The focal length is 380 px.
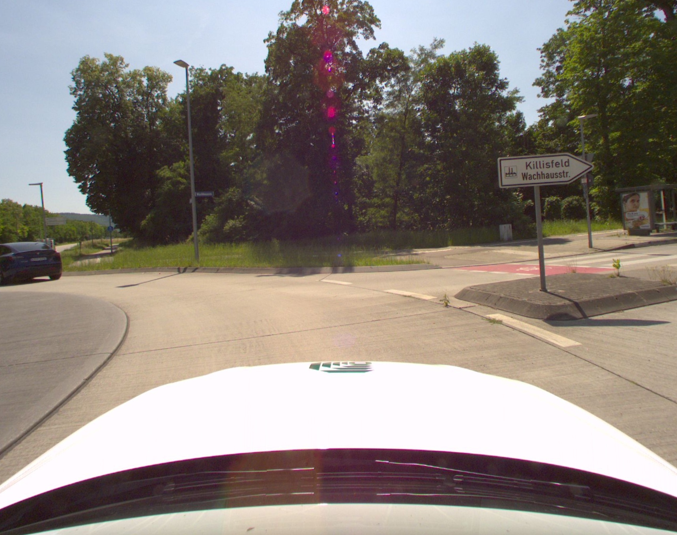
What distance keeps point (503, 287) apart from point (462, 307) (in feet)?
3.61

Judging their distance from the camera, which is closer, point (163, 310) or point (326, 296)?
point (163, 310)

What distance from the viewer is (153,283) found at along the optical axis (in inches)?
476

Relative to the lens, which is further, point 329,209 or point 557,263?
point 329,209

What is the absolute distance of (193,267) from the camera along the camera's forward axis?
50.5 feet

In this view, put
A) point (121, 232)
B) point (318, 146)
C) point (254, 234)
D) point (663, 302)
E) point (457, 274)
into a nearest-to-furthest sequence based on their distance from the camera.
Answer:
1. point (663, 302)
2. point (457, 274)
3. point (318, 146)
4. point (254, 234)
5. point (121, 232)

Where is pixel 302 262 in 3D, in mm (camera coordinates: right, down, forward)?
(-1305, -207, 13753)

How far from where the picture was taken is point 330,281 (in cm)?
1069

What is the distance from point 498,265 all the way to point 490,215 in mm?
11807

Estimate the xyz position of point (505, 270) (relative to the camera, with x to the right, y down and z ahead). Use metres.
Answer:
(4.62, 0.05, 10.74)

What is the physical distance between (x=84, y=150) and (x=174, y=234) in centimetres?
1327

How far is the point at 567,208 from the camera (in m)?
29.4

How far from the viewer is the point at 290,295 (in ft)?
28.3

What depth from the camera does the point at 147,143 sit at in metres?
40.8

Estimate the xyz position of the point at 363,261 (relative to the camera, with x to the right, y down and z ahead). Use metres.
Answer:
(0.85, -0.26, 13.48)

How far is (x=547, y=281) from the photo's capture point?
7.46 metres

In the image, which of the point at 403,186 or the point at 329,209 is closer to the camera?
the point at 329,209

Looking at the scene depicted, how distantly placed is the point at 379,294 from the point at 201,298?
156 inches

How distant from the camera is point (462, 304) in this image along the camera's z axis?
21.6 ft

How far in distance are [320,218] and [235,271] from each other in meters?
11.5

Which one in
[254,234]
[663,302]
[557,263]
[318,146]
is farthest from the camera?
[254,234]

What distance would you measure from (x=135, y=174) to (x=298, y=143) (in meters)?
27.5

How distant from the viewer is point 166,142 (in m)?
40.7
